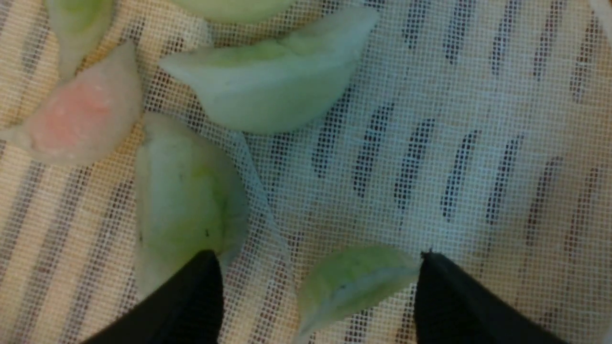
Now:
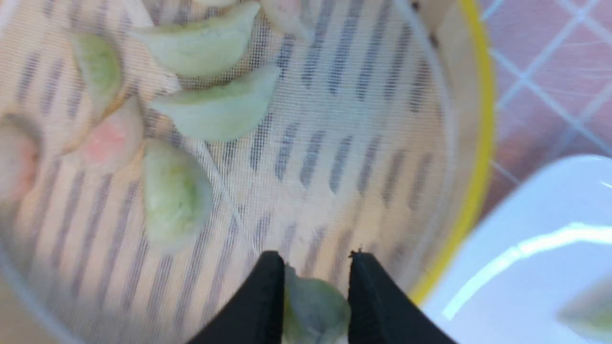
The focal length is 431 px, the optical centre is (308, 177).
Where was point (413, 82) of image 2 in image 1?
[578, 56]
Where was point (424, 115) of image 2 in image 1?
[594, 110]
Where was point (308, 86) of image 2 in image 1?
[411, 49]
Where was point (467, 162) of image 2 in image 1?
out of view
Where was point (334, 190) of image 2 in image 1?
[447, 220]
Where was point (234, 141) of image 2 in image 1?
[288, 131]
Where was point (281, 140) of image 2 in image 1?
[362, 134]
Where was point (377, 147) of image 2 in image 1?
[517, 155]
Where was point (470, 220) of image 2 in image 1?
out of view
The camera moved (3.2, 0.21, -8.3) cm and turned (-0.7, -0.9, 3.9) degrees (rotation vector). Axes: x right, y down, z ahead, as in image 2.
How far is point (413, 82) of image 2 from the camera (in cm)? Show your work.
Same point in image 1: (578, 56)
Lens distortion: small
Corrected for the turn = (578, 56) rotated by (0.7, 0.9, -3.9) degrees = (579, 30)
Shift in x = 579 - 413 = 166 px
Pixels from centre = 579 - 308 = 271 px
Depth = (focal length × move right - pixels from centre × move ahead) / shift = (431 × 3.2 - 271 × (-8.3)) / 166 = (1379.2 - (-2249.3)) / 166 = 3628.5 / 166 = 21.9 cm
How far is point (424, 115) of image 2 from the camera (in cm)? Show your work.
Same point in image 1: (594, 110)
Lens distortion: small
Corrected for the turn = (594, 110) rotated by (0.7, 0.9, -3.9) degrees = (599, 84)
Shift in x = 599 - 424 = 175 px
Pixels from centre = 599 - 308 = 291 px
Depth = (focal length × move right - pixels from centre × move ahead) / shift = (431 × 3.2 - 291 × (-8.3)) / 175 = (1379.2 - (-2415.3)) / 175 = 3794.5 / 175 = 21.7 cm
